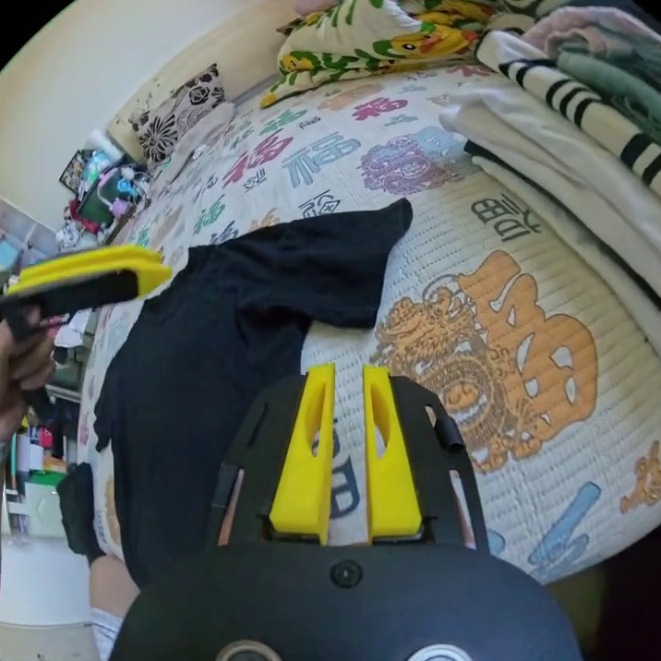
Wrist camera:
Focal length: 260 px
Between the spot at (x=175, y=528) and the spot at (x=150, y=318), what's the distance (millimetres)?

362 millimetres.

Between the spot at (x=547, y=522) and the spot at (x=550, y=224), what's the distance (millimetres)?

241 millimetres.

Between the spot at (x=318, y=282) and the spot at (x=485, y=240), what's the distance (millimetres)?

159 millimetres.

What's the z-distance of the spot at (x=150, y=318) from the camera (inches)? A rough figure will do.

17 inches.

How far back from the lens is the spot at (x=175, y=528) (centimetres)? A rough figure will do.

22 centimetres.

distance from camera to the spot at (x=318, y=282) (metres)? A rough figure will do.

0.25 metres.

